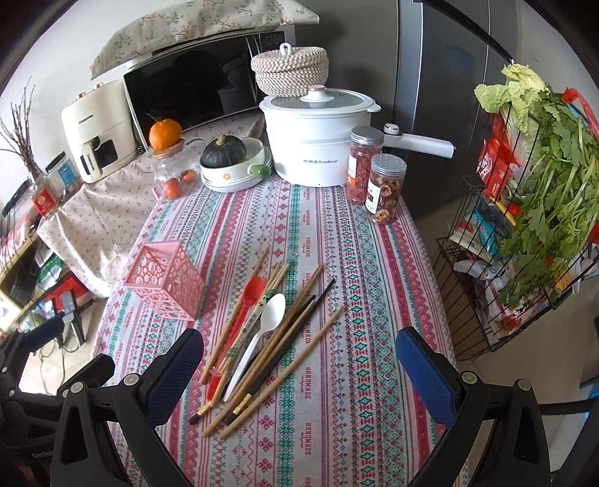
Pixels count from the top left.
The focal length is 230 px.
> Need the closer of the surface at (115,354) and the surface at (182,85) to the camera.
The surface at (115,354).
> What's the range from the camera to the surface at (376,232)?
38.5 centimeters.
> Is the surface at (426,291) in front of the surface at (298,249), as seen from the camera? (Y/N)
Y.
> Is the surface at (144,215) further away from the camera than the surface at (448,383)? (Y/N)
Y.
